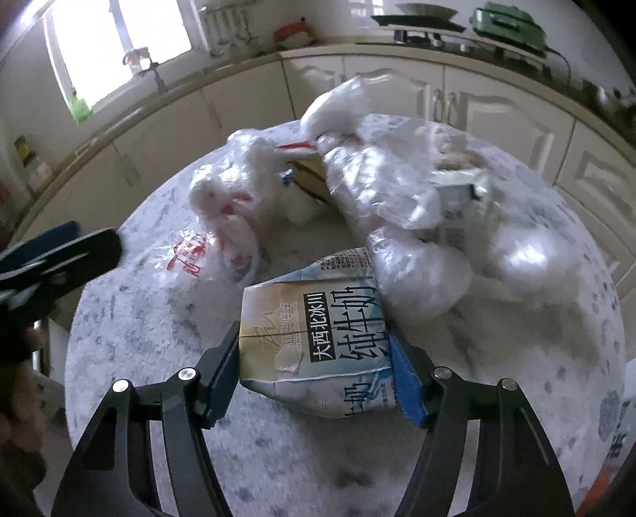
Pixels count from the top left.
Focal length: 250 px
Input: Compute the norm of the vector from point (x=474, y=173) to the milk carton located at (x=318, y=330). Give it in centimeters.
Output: Roughly 15.5 cm.
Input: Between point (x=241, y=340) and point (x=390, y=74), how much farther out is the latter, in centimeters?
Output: Point (x=390, y=74) is 51.5 cm farther back.
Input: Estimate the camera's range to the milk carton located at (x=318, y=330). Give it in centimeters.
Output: Its depth is about 9.5 cm.
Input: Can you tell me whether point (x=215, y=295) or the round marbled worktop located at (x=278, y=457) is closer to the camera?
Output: The round marbled worktop located at (x=278, y=457) is closest.
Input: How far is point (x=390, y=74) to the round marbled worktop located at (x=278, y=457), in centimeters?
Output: Close to 92.6 cm.
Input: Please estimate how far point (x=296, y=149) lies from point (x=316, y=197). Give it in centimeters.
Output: Looks like 3.6 cm.
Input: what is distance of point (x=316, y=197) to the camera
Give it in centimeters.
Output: It's 16.7 cm away.
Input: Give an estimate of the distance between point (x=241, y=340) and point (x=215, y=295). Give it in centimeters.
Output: About 7.5 cm.
